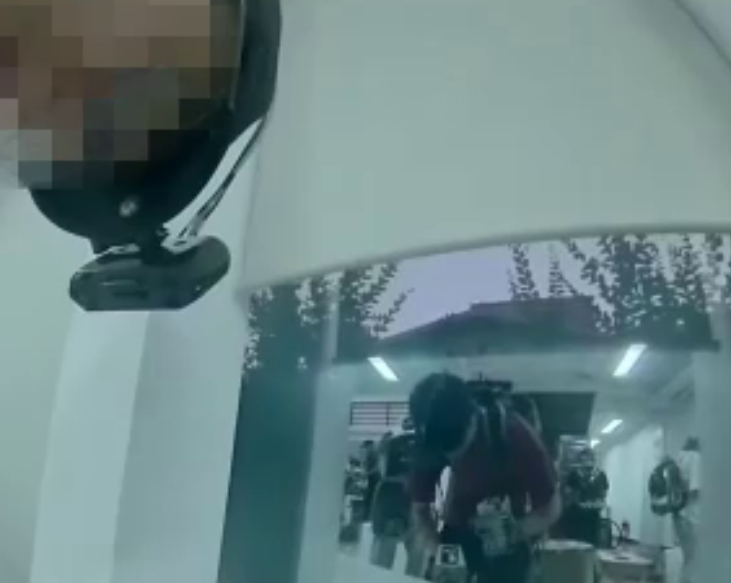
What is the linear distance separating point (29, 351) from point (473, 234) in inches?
42.13

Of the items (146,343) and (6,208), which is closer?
(146,343)

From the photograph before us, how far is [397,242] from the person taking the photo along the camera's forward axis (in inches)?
20.52

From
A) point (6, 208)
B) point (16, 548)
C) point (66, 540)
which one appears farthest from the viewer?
point (6, 208)

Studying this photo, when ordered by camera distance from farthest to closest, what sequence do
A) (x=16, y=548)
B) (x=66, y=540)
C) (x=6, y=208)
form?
(x=6, y=208) → (x=16, y=548) → (x=66, y=540)

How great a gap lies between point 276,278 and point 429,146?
280 mm

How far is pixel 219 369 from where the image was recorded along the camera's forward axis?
529mm

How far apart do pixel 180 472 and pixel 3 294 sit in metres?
1.229

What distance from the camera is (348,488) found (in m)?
0.727

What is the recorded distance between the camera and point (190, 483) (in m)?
0.426

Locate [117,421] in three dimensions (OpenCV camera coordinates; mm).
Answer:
(-279, 137, 368)

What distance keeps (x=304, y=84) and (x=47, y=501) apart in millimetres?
845

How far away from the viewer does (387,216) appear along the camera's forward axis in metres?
0.546

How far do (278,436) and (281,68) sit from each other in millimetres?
778

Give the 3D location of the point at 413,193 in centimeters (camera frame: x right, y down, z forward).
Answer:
(6.4, -12.8, 54.9)

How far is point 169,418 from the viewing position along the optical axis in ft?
1.373

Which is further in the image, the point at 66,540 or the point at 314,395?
the point at 314,395

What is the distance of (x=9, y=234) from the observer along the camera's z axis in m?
1.245

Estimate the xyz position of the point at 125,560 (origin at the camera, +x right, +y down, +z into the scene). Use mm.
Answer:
(-252, 287, 301)

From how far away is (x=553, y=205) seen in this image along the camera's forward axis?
0.474 meters

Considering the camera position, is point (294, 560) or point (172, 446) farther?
point (294, 560)

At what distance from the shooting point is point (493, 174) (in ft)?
1.706

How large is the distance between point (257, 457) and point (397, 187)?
566mm
